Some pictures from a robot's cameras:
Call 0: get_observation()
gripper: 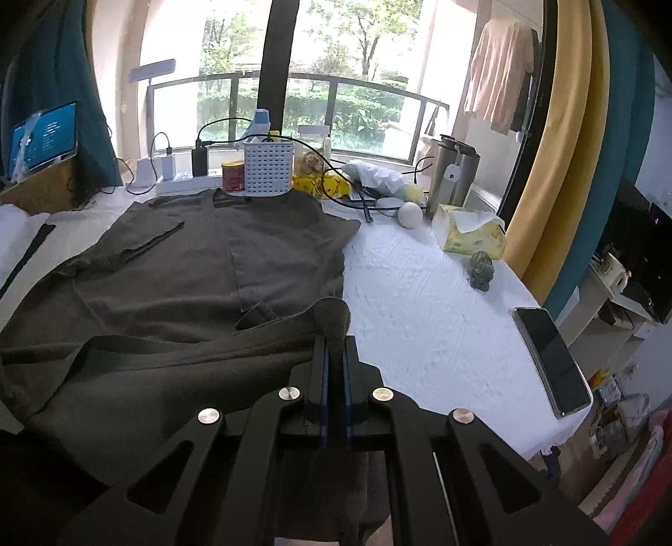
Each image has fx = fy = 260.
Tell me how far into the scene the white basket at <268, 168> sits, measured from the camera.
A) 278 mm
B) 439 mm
B
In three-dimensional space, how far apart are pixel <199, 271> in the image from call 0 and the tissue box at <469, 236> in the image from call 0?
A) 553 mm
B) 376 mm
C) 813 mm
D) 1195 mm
B
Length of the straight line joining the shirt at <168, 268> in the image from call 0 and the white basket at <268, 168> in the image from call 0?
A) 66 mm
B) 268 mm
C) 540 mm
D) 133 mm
B
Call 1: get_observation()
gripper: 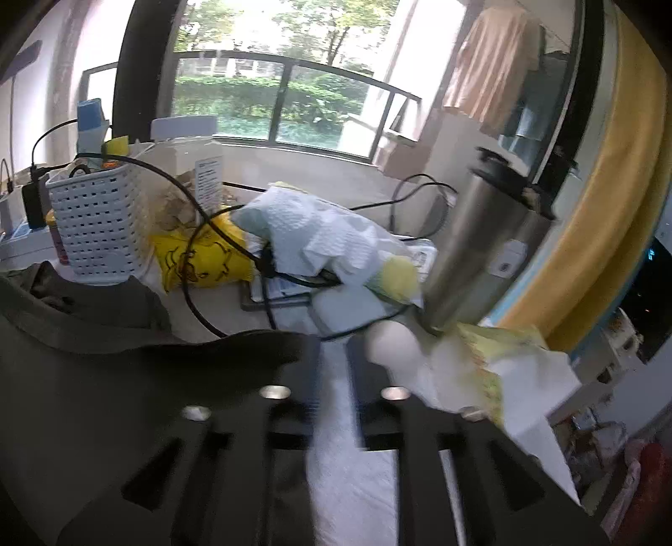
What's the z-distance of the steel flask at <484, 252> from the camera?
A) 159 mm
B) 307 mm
A
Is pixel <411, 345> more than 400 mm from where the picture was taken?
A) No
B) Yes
A
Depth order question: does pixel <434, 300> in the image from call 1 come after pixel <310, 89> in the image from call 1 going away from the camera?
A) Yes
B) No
B
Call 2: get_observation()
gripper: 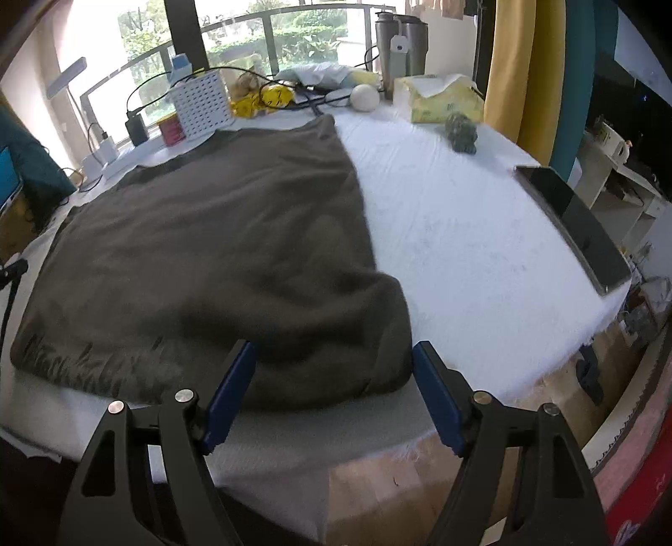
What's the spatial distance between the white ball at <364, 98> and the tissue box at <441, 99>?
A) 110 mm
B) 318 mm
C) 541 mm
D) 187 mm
A
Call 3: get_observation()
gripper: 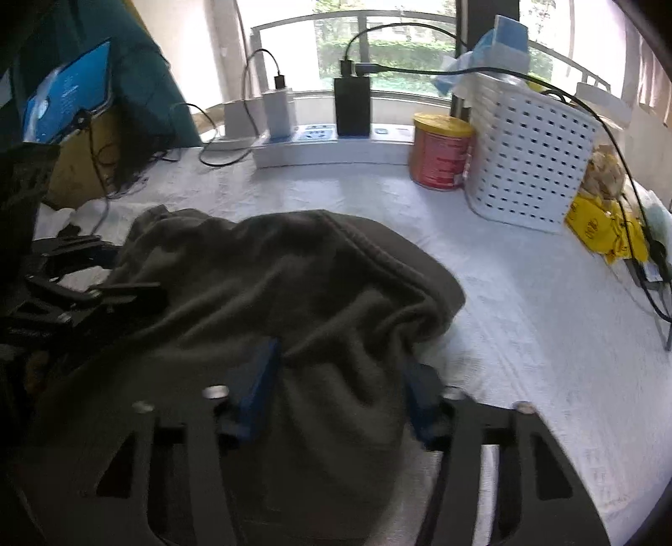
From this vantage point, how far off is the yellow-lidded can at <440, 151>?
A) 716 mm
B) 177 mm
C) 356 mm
B
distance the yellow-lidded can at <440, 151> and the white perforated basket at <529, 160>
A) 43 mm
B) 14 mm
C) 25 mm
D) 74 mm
D
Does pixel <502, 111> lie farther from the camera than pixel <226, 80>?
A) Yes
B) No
B
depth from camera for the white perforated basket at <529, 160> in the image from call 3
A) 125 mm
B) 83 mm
A
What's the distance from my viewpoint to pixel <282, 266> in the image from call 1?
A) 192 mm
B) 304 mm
A
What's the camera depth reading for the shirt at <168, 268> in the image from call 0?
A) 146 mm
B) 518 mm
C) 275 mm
C
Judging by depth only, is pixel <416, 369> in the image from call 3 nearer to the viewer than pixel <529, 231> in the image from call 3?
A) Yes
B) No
A
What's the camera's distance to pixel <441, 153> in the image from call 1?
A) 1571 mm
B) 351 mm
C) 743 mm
A
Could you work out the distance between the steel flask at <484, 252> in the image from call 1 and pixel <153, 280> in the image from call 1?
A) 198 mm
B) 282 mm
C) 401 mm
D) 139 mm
B
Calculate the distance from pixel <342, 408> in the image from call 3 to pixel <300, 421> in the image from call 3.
17 mm
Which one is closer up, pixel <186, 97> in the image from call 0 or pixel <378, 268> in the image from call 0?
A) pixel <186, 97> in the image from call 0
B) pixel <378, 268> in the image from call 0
B
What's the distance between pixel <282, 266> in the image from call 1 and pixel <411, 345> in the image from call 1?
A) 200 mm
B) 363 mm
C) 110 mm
C
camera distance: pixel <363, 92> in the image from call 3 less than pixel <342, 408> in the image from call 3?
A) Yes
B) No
B
